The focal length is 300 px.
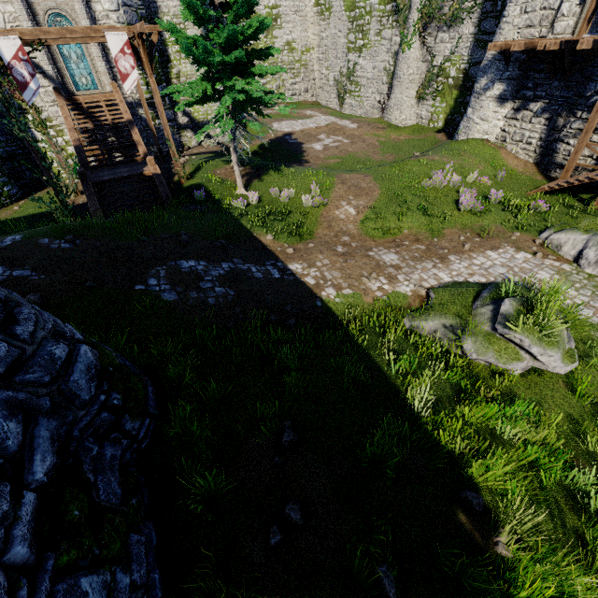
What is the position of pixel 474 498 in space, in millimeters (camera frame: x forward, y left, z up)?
(4570, -2678, -3049)

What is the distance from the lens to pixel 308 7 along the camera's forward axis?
109 feet

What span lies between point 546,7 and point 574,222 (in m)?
11.8

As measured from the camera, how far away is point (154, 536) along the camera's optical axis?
14.1 feet

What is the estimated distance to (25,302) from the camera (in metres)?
3.99

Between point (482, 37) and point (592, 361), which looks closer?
point (592, 361)

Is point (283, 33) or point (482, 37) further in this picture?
point (283, 33)

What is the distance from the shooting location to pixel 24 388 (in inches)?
135

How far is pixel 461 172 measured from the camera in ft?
56.3

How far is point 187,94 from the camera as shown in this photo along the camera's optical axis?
12.5 m

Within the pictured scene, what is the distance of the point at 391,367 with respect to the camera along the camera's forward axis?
7.30 m

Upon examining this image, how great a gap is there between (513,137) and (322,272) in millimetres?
17176

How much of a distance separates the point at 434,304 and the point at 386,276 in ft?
6.96

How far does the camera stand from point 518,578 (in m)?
4.00

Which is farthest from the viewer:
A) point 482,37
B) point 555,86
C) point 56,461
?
point 482,37

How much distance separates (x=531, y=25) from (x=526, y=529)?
23.6 metres

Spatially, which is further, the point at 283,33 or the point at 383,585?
the point at 283,33

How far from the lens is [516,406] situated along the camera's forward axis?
6.44 m

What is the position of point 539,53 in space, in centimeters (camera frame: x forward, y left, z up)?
(1650, -1328, 1354)

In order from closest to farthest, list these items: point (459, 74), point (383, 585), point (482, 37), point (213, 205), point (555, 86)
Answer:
point (383, 585) → point (213, 205) → point (555, 86) → point (482, 37) → point (459, 74)

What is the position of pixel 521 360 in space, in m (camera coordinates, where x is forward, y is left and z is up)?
(7.45, -5.55, -1.53)

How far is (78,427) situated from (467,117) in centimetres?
2578

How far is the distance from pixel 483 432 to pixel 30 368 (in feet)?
24.5
